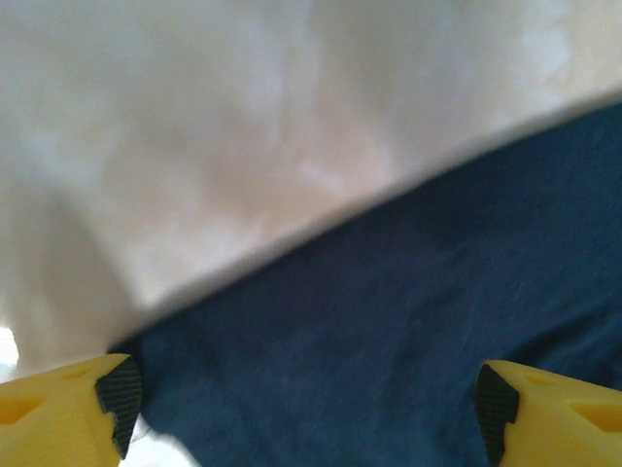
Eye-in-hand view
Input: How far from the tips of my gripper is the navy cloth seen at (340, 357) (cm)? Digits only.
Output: 3.6
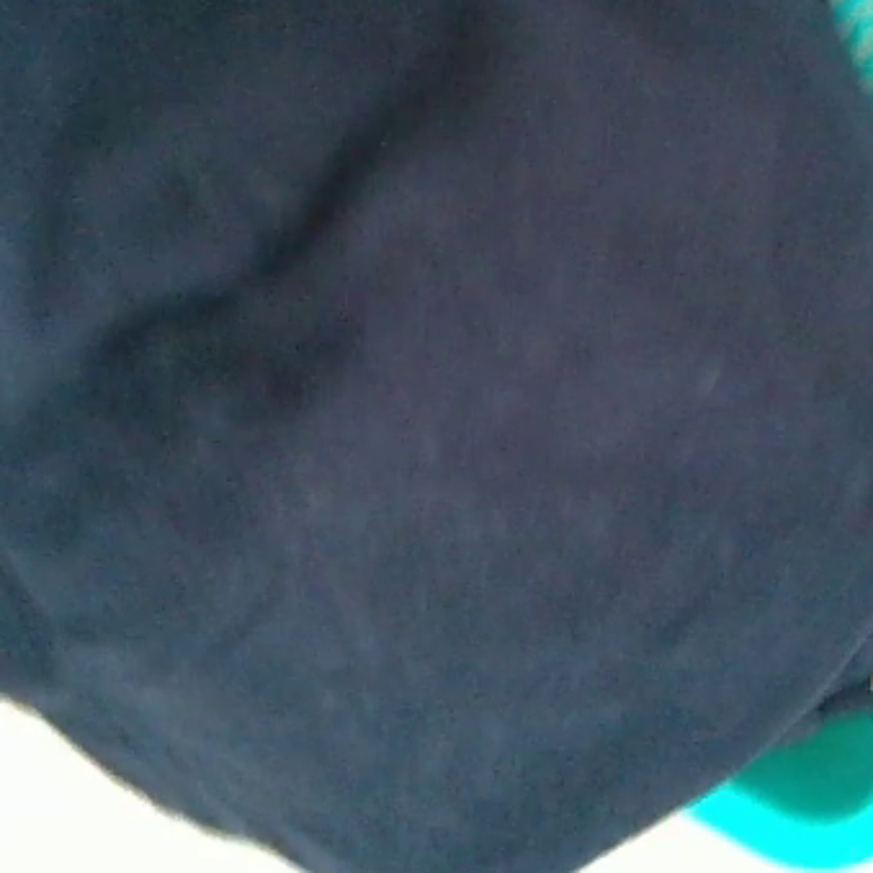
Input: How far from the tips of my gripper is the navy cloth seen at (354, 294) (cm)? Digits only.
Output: 8.5
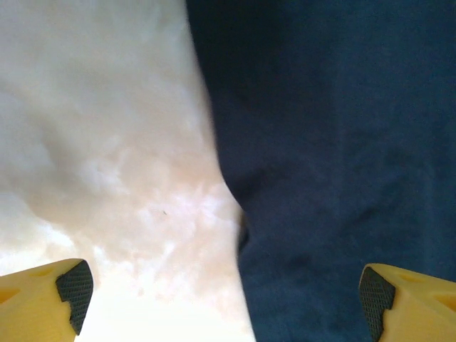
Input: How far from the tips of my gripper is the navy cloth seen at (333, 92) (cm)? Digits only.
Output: 13.2
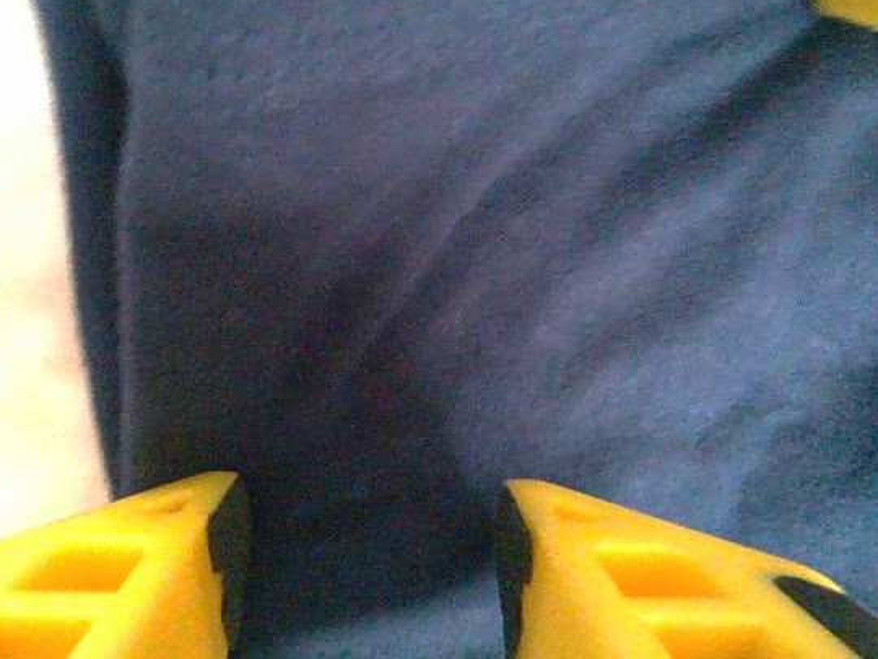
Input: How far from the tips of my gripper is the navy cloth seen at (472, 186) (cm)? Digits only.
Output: 5.2
